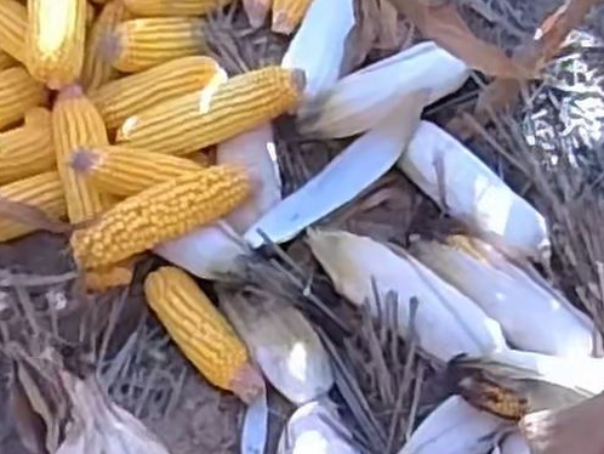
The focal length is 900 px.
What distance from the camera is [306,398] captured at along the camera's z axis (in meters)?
0.872

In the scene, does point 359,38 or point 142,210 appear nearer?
point 142,210

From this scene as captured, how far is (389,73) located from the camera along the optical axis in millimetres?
942

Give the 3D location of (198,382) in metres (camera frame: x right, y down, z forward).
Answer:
(-0.101, 0.155, 0.906)

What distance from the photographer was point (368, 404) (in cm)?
87.1

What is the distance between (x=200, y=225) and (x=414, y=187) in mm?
228

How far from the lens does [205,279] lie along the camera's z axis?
36.75 inches

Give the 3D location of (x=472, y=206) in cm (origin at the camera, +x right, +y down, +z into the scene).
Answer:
(17.2, -2.0, 90.1)

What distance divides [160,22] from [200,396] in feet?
1.325

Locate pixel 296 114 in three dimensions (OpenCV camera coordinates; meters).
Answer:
(-0.004, -0.115, 0.951)

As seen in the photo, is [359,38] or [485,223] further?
[359,38]

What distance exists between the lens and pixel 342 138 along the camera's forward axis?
0.957m

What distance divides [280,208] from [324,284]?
96 millimetres

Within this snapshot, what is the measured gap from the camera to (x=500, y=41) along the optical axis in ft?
3.275

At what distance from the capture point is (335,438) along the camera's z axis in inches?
33.08

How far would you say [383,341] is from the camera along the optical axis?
0.829 metres

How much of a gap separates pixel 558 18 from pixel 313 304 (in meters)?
0.383

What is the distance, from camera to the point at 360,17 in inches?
38.17

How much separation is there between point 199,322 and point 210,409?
8.7 cm

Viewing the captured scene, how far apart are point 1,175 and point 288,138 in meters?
0.289
